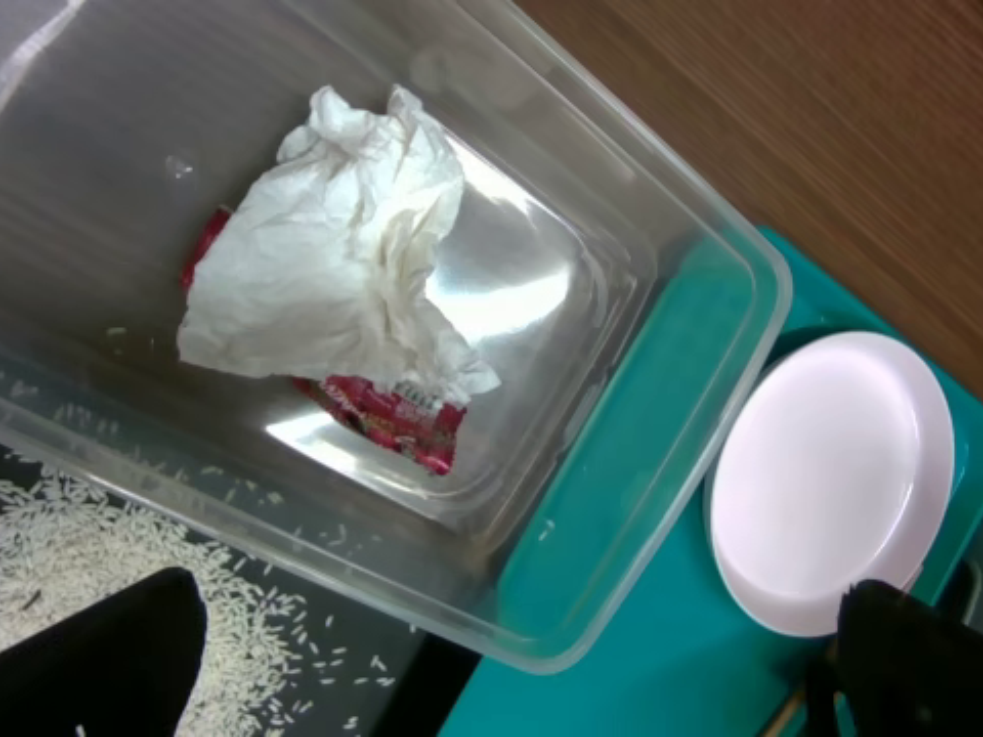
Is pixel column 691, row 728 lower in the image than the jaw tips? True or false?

True.

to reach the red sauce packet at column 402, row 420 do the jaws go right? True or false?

false

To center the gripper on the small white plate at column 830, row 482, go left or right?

Pretty sure it's right.

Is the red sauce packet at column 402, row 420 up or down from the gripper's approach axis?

Go down.

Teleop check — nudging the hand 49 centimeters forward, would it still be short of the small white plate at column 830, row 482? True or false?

false

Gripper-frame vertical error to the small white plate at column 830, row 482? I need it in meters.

Move 0.174 meters down.

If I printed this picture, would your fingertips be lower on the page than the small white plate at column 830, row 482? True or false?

True.

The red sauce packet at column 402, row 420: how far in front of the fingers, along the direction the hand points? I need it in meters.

Still 0.167 meters.

